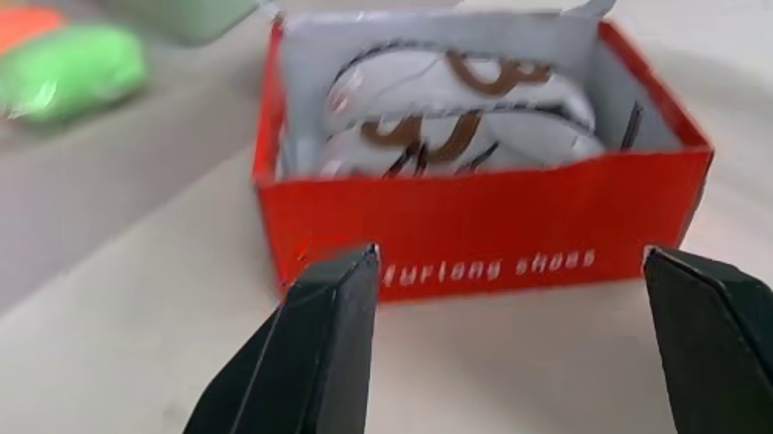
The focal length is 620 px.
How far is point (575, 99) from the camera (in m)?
0.341
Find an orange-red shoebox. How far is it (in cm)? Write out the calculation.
Location: (575, 224)
Endpoints: (254, 166), (699, 128)
Apparent size = √((699 - 254)² + (166 - 128)²) = 447 px
Physical size ≈ 19.4 cm
Depth = focal length × physical size / apparent size = 620 × 19.4 / 447 = 26.9 cm
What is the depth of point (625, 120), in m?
0.344
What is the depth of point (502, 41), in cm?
37.5
